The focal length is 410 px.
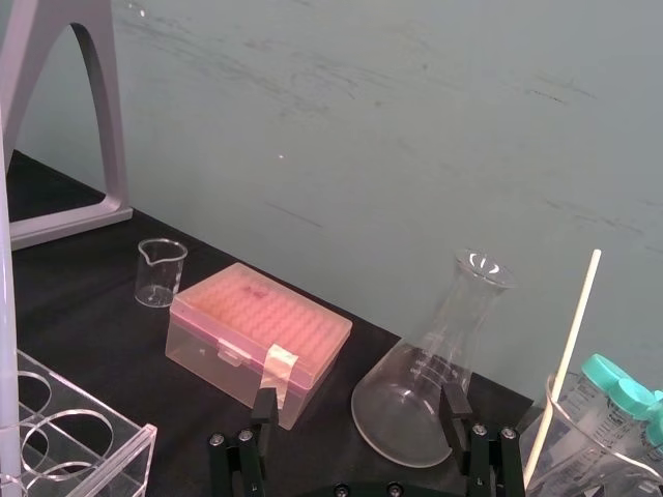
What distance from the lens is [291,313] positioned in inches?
12.35

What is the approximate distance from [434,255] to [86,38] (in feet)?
1.709

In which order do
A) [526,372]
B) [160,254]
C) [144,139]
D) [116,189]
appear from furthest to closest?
1. [144,139]
2. [526,372]
3. [116,189]
4. [160,254]

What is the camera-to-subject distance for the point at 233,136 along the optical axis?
2.321 feet

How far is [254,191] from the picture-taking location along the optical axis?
2.389 feet

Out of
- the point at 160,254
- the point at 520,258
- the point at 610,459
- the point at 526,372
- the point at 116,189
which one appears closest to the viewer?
the point at 610,459

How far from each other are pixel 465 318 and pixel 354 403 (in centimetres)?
10.9

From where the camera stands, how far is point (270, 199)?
0.723 metres

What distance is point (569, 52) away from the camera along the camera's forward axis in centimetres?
51.6

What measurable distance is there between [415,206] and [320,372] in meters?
0.423

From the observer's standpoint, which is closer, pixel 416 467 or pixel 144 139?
pixel 416 467

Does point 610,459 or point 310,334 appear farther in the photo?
point 310,334

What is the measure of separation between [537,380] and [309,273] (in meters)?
0.426

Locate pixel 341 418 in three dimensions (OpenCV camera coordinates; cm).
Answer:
(0.4, 12.4, 30.9)

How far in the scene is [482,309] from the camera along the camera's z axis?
259 millimetres

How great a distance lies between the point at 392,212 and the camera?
0.659 m

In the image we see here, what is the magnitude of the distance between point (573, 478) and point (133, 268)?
15.26 inches

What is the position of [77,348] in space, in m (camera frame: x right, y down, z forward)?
(-0.185, 0.067, 0.289)

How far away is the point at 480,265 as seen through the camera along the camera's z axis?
0.871 ft

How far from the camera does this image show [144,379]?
0.934ft

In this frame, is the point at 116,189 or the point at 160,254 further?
the point at 116,189

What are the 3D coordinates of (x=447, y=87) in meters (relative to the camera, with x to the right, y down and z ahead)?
(0.158, -0.238, 0.575)

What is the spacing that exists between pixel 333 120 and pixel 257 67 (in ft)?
0.499
